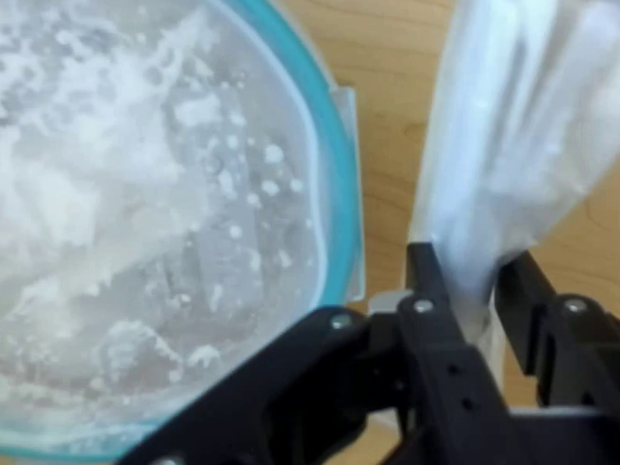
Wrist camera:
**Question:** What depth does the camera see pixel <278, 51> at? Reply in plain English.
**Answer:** The z-distance from the camera to pixel <278, 51> is 14.8 cm.

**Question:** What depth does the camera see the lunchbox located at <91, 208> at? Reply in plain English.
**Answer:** The z-distance from the camera to the lunchbox located at <91, 208> is 16.9 cm.

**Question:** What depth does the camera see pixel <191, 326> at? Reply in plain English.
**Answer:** The z-distance from the camera to pixel <191, 326> is 18.3 cm.

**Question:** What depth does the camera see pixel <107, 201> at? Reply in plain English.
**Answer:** The z-distance from the camera to pixel <107, 201> is 16.8 cm.

